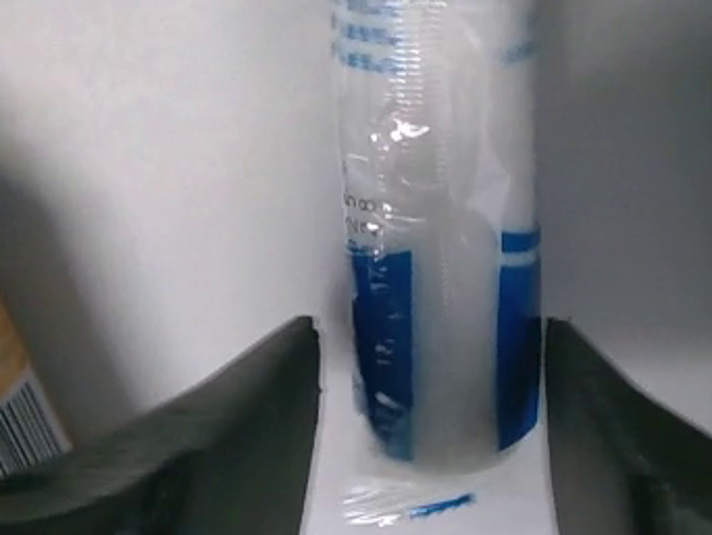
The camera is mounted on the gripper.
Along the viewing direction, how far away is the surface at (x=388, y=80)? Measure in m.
~0.119 meters
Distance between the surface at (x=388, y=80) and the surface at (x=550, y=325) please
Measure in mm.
~50 millimeters
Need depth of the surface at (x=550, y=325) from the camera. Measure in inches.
~5.4 inches
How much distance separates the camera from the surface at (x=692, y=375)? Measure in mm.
~166 millimeters
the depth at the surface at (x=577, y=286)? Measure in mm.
~162 millimeters
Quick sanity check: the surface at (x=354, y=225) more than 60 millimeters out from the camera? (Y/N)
Y
